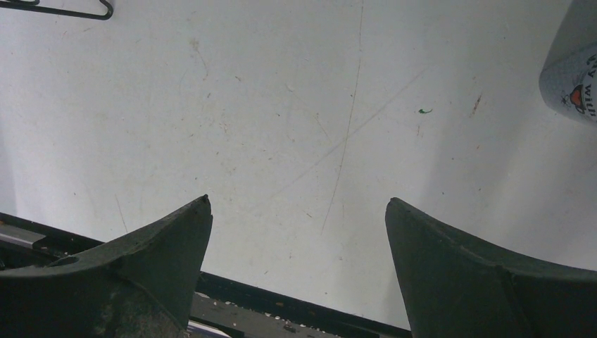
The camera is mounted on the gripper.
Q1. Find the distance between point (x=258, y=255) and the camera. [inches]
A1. 14.4 in.

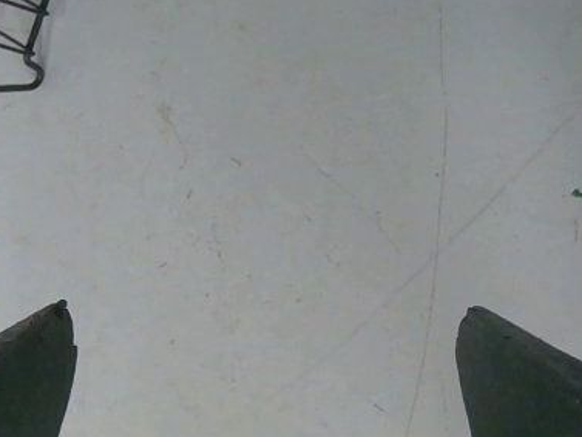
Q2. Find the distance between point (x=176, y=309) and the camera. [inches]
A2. 16.6 in.

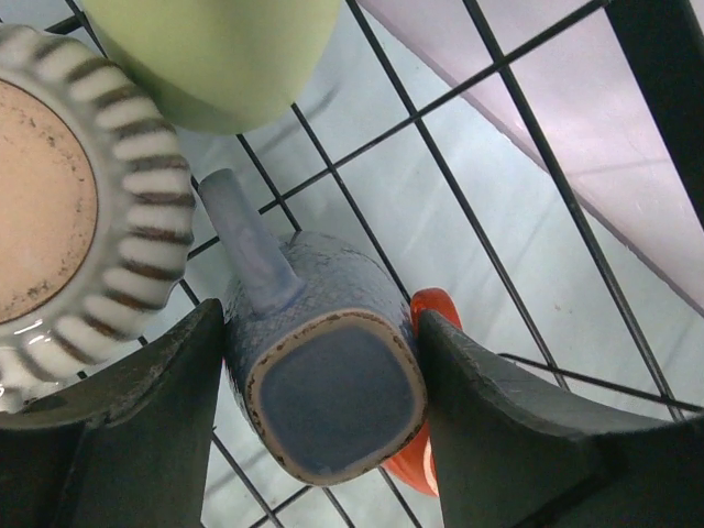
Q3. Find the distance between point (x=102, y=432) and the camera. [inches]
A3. 2.2 in.

